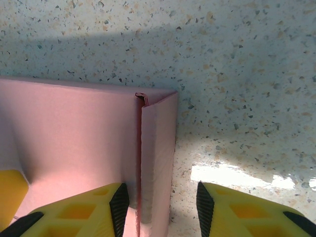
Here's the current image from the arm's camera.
The box at pixel 74,133 is located 0.052 meters from the end effector's fingertips.
